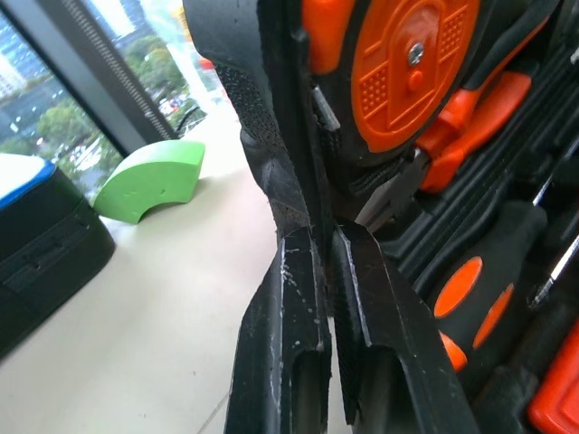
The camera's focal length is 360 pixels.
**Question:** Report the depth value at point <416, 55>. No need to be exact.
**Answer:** 3 in.

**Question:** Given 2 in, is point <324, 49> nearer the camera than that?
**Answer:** No.

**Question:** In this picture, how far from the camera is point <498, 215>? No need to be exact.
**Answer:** 6 in.

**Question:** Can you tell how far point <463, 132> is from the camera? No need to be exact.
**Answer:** 5 in.

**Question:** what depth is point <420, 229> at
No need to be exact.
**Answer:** 6 in.

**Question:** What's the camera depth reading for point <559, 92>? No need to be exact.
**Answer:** 7 in.

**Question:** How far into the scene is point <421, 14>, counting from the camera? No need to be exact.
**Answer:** 3 in.

